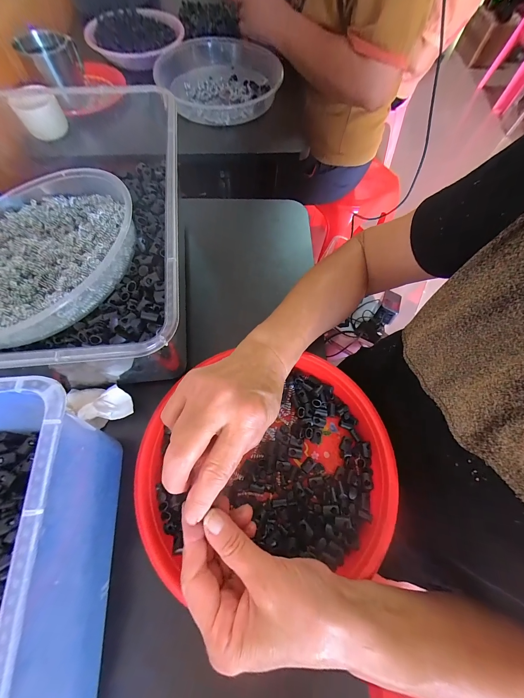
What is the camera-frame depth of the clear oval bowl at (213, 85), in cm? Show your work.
Opposite edges: (153, 78), (283, 78)
Actual span across the line of sight ≈ 23.9 cm
Apparent span = 283 - 153 = 130 px
Focal length ≈ 270 px
Distance = focal length × actual span / apparent span = 270 × 23.9 / 130 = 49.6 cm
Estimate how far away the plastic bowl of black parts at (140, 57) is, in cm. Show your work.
Opposite edges: (84, 38), (184, 38)
Actual span across the line of sight ≈ 19.2 cm
Apparent span = 184 - 84 = 100 px
Distance = focal length × actual span / apparent span = 270 × 19.2 / 100 = 51.8 cm
